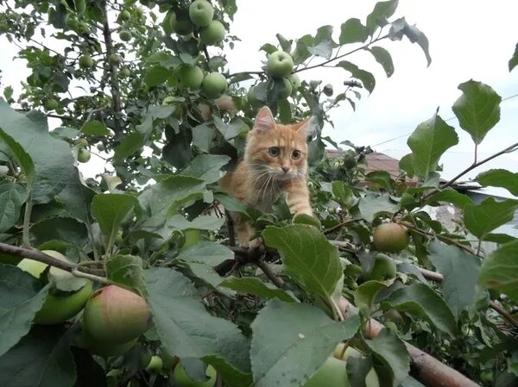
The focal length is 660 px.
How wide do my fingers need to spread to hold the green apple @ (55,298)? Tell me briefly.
It measures about 6.1 cm.
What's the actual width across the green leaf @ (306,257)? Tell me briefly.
Approximately 4.6 cm.
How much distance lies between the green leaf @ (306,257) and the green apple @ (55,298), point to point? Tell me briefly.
Around 22.0 cm, point to point.
